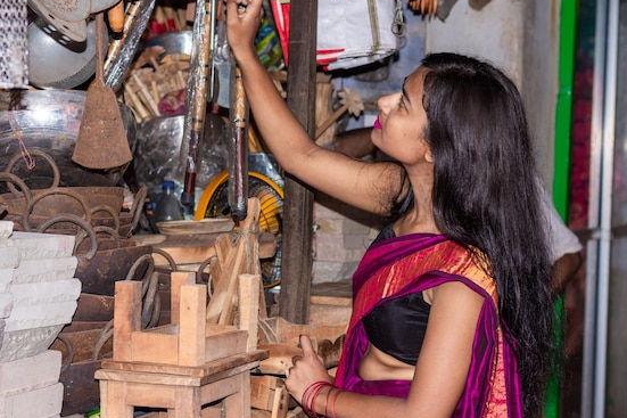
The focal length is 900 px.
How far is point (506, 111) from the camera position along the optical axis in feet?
6.90

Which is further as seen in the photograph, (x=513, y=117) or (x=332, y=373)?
(x=332, y=373)

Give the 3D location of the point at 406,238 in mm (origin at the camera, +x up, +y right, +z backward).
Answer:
(-74, 233, -2245)

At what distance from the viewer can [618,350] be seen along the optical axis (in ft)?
19.8

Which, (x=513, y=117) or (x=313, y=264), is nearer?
(x=513, y=117)

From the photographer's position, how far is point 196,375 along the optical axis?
200cm

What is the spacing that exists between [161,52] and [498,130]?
1.79 meters

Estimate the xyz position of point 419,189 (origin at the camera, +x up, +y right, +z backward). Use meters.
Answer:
(0.05, 0.27, -2.30)

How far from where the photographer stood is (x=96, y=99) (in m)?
2.32

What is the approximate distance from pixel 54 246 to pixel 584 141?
3.79 meters

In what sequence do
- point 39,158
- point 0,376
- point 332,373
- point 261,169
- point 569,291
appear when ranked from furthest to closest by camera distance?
point 569,291
point 261,169
point 332,373
point 39,158
point 0,376

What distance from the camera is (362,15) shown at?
3086 millimetres

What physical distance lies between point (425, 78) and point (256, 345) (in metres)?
0.80

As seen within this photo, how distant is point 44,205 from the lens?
2.25 meters

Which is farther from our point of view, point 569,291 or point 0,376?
point 569,291

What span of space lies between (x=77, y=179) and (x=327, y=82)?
1.43 m

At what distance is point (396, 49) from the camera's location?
3.24m

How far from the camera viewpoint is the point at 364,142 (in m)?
3.54

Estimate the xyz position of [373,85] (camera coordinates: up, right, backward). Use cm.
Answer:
(53, 26, -387)

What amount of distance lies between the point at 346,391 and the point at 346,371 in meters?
0.17

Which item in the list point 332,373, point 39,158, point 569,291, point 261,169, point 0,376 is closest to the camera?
point 0,376

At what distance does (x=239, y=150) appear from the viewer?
107 inches

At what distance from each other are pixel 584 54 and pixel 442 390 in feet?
11.8
